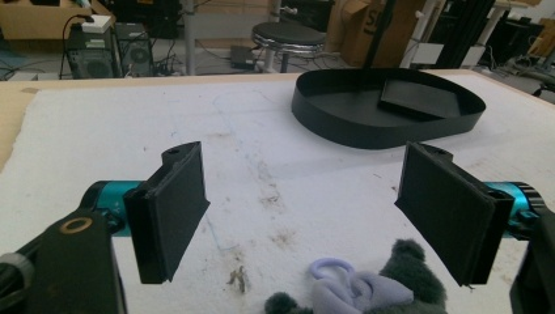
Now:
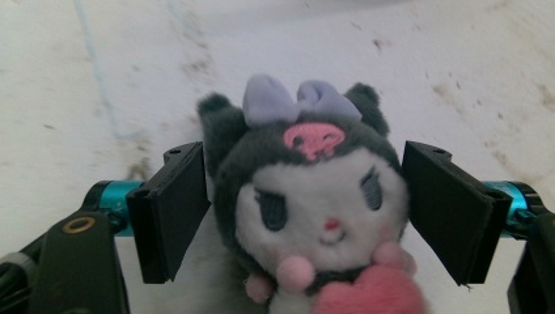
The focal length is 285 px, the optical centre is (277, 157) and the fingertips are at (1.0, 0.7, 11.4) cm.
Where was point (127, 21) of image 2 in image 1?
[219, 165]
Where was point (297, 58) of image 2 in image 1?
[340, 196]
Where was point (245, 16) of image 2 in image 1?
[299, 165]
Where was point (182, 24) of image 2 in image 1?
[257, 169]
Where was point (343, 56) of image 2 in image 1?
[372, 197]
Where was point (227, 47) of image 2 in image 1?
[289, 187]
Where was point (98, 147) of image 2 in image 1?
[207, 256]
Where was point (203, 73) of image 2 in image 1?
[275, 205]
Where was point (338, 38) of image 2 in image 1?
[366, 184]
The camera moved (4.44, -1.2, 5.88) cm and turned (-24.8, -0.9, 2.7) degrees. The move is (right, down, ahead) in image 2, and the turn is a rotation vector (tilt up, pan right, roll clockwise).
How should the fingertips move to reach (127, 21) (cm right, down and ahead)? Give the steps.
Same point in image 1: (219, 165)
Lens distortion: small
Corrected for the turn = (219, 165) rotated by (24.8, 0.9, -2.7) degrees = (216, 38)
Shift in x = 216 - 127 = 89 px
Pixels from centre = 216 - 277 = -61 px
Depth = (focal length * move right - pixels from centre * move ahead) / shift = (285 * 4.44 - (-61) * 5.88) / 89 = (1265.4 - (-358.68)) / 89 = 1624.08 / 89 = 18.2 cm
Right of the camera = (x - centre x) * depth / focal length = (127 - 277) * 18.2 / 285 = -9.6 cm
Down from the camera = (y - centre y) * depth / focal length = (21 - 157) * 18.2 / 285 = -8.7 cm
From the fingertips = (right, down, depth) - fingertips = (-9.6, -8.7, 18.2) - (1.0, 0.7, 11.4) = (-10.6, -9.4, 6.8) cm
Between the fingers? no
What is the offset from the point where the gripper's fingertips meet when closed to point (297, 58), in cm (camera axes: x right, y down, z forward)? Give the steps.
Same point in image 1: (340, 196)
Lens distortion: small
Corrected for the turn = (340, 196) rotated by (24.8, 0.9, -2.7) degrees = (346, 66)
Shift in x = 346 - 297 = 49 px
Pixels from centre = 346 - 277 = 69 px
Depth = (focal length * move right - pixels from centre * move ahead) / shift = (285 * 4.44 - 69 * 5.88) / 49 = (1265.4 - 405.72) / 49 = 859.68 / 49 = 17.5 cm
Right of the camera = (x - centre x) * depth / focal length = (297 - 277) * 17.5 / 285 = 1.2 cm
Down from the camera = (y - centre y) * depth / focal length = (58 - 157) * 17.5 / 285 = -6.1 cm
From the fingertips = (right, down, depth) - fingertips = (1.2, -6.1, 17.5) - (1.0, 0.7, 11.4) = (0.2, -6.8, 6.1) cm
Between the fingers? no
